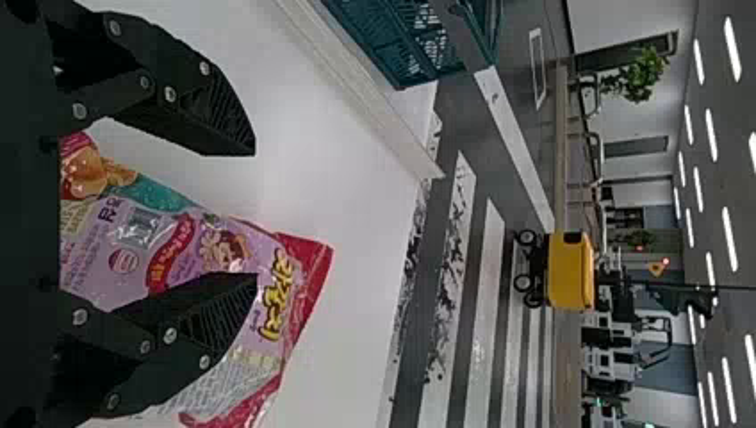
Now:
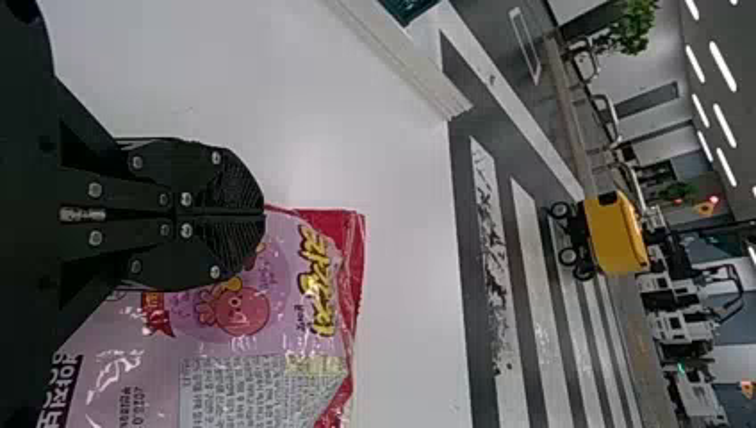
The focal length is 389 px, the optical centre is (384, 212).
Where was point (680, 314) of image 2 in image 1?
[611, 353]
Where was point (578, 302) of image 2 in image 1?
[521, 327]
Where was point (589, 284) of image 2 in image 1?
[536, 312]
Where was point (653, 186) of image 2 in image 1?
[621, 228]
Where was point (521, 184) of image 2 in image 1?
[496, 206]
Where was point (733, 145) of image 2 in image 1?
[700, 210]
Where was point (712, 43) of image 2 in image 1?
[708, 111]
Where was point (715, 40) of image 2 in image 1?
[712, 110]
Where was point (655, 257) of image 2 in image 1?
[603, 297]
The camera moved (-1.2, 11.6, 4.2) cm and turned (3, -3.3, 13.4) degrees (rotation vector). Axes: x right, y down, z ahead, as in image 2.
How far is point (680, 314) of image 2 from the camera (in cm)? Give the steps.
Same point in image 1: (611, 353)
Lens distortion: small
Without the rotation = (611, 353) rotated by (-3, 3.3, -13.4) degrees = (677, 319)
Parallax in y = 319 - 314 = 5 px, too small to triangulate
Depth ≈ 718.1 cm
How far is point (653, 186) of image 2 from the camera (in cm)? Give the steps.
Same point in image 1: (621, 228)
Lens distortion: small
Without the rotation = (621, 228) rotated by (-3, 3.3, -13.4) degrees = (652, 189)
Parallax in y = 189 - 186 = 3 px, too small to triangulate
Depth ≈ 1260.7 cm
